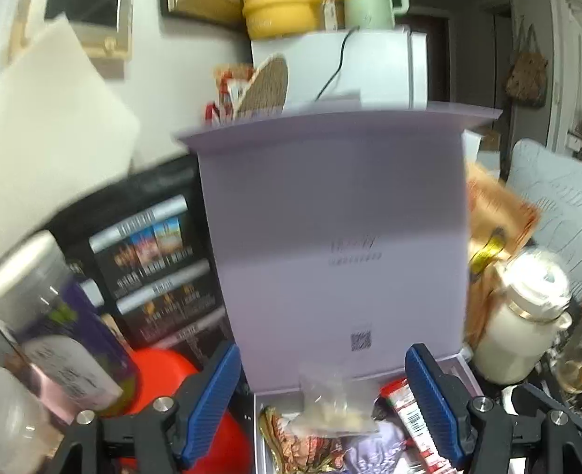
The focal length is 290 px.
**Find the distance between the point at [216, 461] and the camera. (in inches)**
6.4

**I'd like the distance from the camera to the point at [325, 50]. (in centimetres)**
69.8

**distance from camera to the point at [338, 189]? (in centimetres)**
21.7

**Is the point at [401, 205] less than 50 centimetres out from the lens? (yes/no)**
yes

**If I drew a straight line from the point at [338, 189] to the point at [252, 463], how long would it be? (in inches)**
10.6

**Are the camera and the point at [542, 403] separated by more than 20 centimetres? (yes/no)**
no

